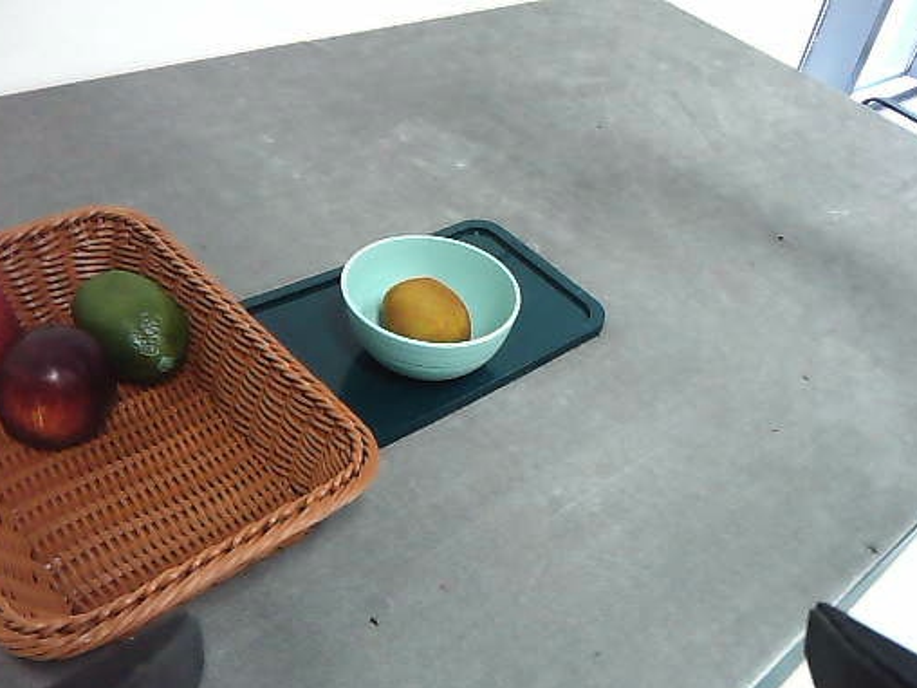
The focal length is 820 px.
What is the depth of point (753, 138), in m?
0.911
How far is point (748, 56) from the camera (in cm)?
107.3
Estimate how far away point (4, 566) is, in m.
0.386
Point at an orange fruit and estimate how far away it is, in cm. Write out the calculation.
Position in the image: (426, 307)
Edge pixels: (381, 309), (466, 309)
Apparent span = 466 − 381 = 85 px
True span ≈ 5.8 cm
Distance from the camera = focal length × true span / apparent span = 820 × 5.8 / 85 = 56.0 cm
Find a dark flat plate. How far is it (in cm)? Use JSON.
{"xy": [540, 307], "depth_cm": 64.0}
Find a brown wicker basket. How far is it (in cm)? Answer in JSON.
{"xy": [118, 454], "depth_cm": 47.1}
